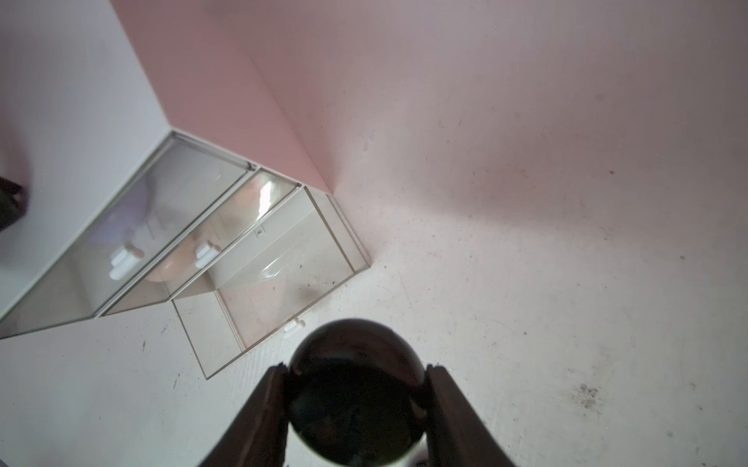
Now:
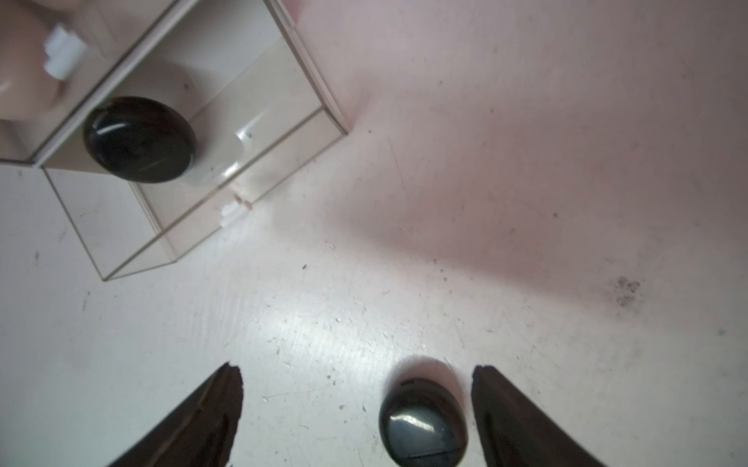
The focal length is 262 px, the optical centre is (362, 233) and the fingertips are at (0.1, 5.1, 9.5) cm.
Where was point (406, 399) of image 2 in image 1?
out of view
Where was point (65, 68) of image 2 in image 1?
[204, 263]
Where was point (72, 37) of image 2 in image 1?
[212, 249]
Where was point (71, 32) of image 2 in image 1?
[212, 247]
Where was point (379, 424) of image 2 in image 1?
out of view
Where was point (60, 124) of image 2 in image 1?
[188, 278]
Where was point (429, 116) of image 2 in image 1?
[426, 258]
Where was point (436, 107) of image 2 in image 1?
[431, 253]
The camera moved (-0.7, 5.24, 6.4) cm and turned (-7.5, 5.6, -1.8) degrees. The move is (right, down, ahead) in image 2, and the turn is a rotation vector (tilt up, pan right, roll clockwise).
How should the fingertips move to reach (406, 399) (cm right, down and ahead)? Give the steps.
In image 1: out of view, so can't triangulate
Estimated depth: about 14.6 cm
Right of the camera: about 2.4 cm
Down from the camera: about 8.6 cm
Offset = (right, down, depth) - fingertips = (2.4, 8.6, 14.6) - (0.1, 5.1, 9.5) = (2.3, 3.5, 5.1) cm
Between the fingers? no
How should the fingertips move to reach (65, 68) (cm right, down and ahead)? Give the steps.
In image 1: (204, 263)
Lens distortion: small, but non-square pixels can throw off triangulation
Estimated depth: about 10.0 cm
Right of the camera: about -11.4 cm
Down from the camera: about -5.9 cm
Offset = (right, down, depth) - fingertips = (-11.4, -5.9, 10.0) - (0.1, 5.1, 9.5) = (-11.5, -11.0, 0.5) cm
Between the fingers? no
